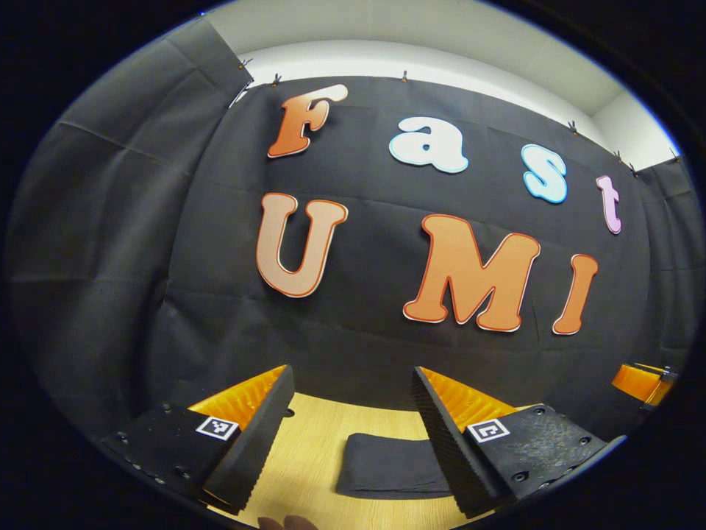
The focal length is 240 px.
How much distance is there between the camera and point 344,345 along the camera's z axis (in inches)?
19.78

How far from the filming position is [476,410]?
7.0cm

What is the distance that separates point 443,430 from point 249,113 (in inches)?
32.86

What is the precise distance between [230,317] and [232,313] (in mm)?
16

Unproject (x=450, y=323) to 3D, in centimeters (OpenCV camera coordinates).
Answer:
(20.9, 14.2, 46.0)

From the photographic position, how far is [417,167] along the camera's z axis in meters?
0.47

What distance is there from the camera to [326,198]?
0.49 m

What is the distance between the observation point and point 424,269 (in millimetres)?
469

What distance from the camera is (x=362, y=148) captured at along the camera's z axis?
1.589 feet

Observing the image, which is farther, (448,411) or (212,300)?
(212,300)

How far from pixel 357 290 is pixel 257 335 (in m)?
0.28

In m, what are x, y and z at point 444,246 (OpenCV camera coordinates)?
(0.189, -0.045, 0.459)

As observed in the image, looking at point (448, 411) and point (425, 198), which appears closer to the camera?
point (448, 411)

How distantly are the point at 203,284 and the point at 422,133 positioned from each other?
711mm

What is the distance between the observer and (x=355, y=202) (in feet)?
1.59

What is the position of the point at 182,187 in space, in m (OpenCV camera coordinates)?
(-0.502, -0.262, 0.523)

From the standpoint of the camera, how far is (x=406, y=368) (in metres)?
0.48

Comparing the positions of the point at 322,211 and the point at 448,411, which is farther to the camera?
the point at 322,211

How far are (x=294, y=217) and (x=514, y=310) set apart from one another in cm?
55.2

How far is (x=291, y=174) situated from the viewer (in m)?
0.50

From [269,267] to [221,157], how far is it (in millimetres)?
407
